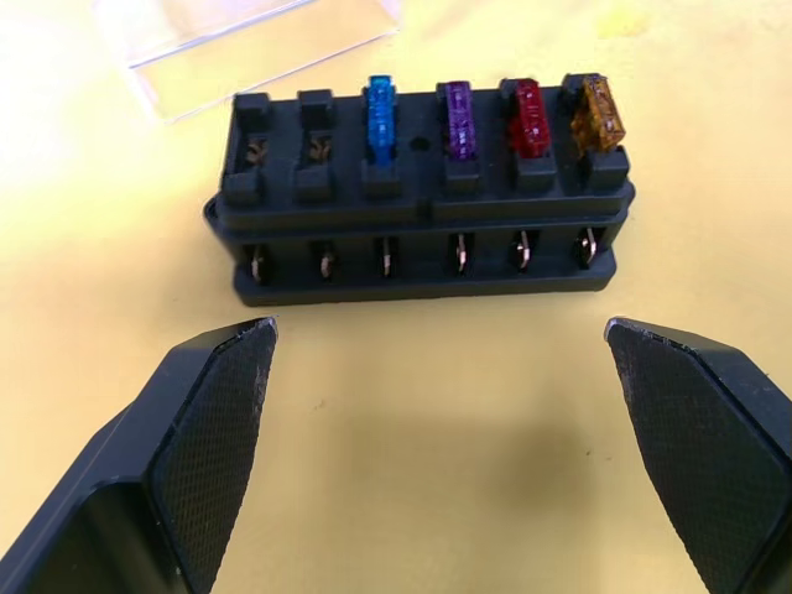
**Can you estimate how long the fuse box is?**
About 91 millimetres.

**How much is the width of the fuse box?**
About 50 millimetres.

